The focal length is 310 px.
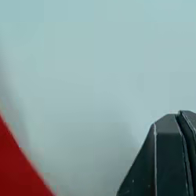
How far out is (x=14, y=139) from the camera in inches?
4.85

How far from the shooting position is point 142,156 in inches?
2.80

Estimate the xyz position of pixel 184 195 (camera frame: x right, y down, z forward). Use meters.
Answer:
(0.017, 0.019, 0.057)

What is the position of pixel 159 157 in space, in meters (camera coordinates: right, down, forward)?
(0.013, 0.013, 0.064)

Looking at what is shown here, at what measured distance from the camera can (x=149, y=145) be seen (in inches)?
2.81

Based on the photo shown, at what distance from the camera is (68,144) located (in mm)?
121

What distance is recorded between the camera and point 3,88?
140 millimetres

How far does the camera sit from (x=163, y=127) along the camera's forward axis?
0.07 metres

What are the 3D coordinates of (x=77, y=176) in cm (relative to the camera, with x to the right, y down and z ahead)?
(-0.7, 2.8, 11.0)

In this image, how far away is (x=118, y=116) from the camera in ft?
0.43

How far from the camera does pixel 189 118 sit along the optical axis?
7.8 cm

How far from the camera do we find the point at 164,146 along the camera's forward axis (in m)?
0.07
